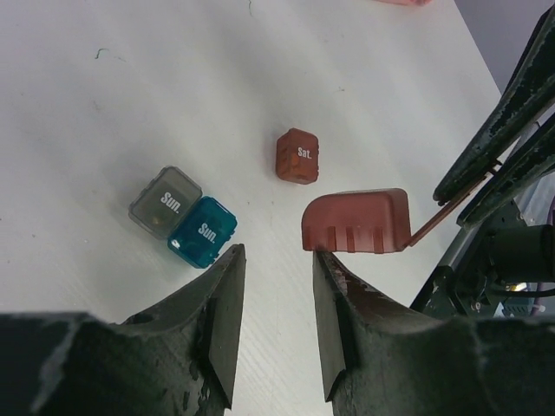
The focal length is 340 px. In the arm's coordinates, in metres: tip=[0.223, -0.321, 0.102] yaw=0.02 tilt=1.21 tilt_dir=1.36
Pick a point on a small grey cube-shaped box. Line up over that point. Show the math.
Small grey cube-shaped box: pixel (165, 203)
Where the gripper would land: (277, 251)
Gap right in the image ≈ -0.035 m
Gap up in the image ≈ 0.034 m
Image right, in the arm's axes = (cos(yaw), sin(yaw)) = (cos(0.02), sin(0.02)) = (1.000, 0.020)
Image up, in the arm's axes = (-sin(yaw), cos(yaw)) = (-0.020, 1.000)
Move = gap right * image right + gap up * image up = -0.035 * (1.000, 0.020) + 0.034 * (-0.020, 1.000) = (-0.036, 0.033) m
Target = tip + move = (0.223, -0.321) + (-0.036, 0.033) = (0.187, -0.288) m
Distance to move = sqrt((-0.036)^2 + 0.033^2) = 0.049 m
Lined up to begin with (within 0.02 m)? 0.049 >= 0.02, so no
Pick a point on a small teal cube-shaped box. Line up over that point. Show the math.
Small teal cube-shaped box: pixel (209, 225)
Where the gripper would land: (277, 251)
Gap right in the image ≈ -0.009 m
Gap up in the image ≈ 0.023 m
Image right, in the arm's axes = (cos(yaw), sin(yaw)) = (cos(0.02), sin(0.02)) = (1.000, 0.020)
Image up, in the arm's axes = (-sin(yaw), cos(yaw)) = (-0.020, 1.000)
Move = gap right * image right + gap up * image up = -0.009 * (1.000, 0.020) + 0.023 * (-0.020, 1.000) = (-0.009, 0.023) m
Target = tip + move = (0.223, -0.321) + (-0.009, 0.023) = (0.214, -0.298) m
Distance to move = sqrt((-0.009)^2 + 0.023^2) = 0.025 m
Lined up to begin with (within 0.02 m)? 0.025 >= 0.02, so no
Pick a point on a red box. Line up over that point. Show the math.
Red box: pixel (297, 145)
Where the gripper would land: (277, 251)
Gap right in the image ≈ 0.057 m
Gap up in the image ≈ 0.092 m
Image right, in the arm's axes = (cos(yaw), sin(yaw)) = (cos(0.02), sin(0.02)) = (1.000, 0.020)
Image up, in the arm's axes = (-sin(yaw), cos(yaw)) = (-0.020, 1.000)
Move = gap right * image right + gap up * image up = 0.057 * (1.000, 0.020) + 0.092 * (-0.020, 1.000) = (0.055, 0.093) m
Target = tip + move = (0.223, -0.321) + (0.055, 0.093) = (0.278, -0.228) m
Distance to move = sqrt(0.055^2 + 0.093^2) = 0.108 m
Lined up to begin with (within 0.02 m)? 0.108 >= 0.02, so no
